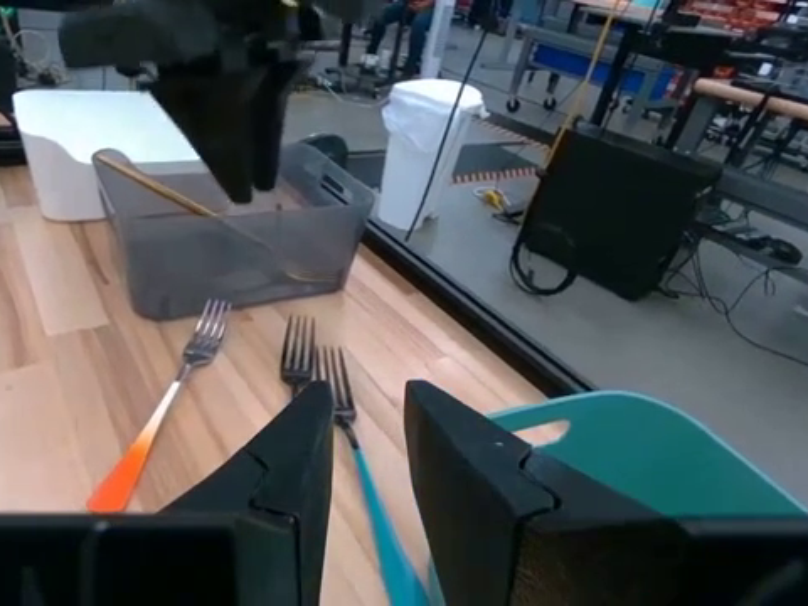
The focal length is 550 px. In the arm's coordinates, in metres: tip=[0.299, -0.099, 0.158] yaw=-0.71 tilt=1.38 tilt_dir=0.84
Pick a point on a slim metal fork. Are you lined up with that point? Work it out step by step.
Slim metal fork: pixel (110, 499)
Going straight down, the gripper lands: below the image
Error right in the image ≈ -0.096 m
Error up in the image ≈ 0.097 m
Image right, in the arm's axes = (cos(yaw), sin(yaw)) = (cos(-0.71), sin(-0.71)) = (0.758, -0.652)
Image up, in the arm's axes = (-sin(yaw), cos(yaw)) = (0.652, 0.758)
Move = error right · image right + error up · image up = -0.096 · (0.758, -0.652) + 0.097 · (0.652, 0.758) = (-0.010, 0.136) m
Target = tip + move = (0.299, -0.099) + (-0.010, 0.136) = (0.289, 0.037) m
Distance to move = √((-0.010)² + 0.136²) = 0.136 m
Lined up (within 0.02 m)? 0.136 ≥ 0.02, so no
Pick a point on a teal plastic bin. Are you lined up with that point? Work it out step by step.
Teal plastic bin: pixel (633, 443)
Going straight down, the gripper lands: below the image
Error right in the image ≈ 0.161 m
Error up in the image ≈ 0.115 m
Image right, in the arm's axes = (cos(yaw), sin(yaw)) = (cos(-0.71), sin(-0.71)) = (0.758, -0.652)
Image up, in the arm's axes = (-sin(yaw), cos(yaw)) = (0.652, 0.758)
Move = error right · image right + error up · image up = 0.161 · (0.758, -0.652) + 0.115 · (0.652, 0.758) = (0.197, -0.018) m
Target = tip + move = (0.299, -0.099) + (0.197, -0.018) = (0.496, -0.117) m
Distance to move = √(0.197² + (-0.018)²) = 0.198 m
Lined up (within 0.02 m)? 0.198 ≥ 0.02, so no
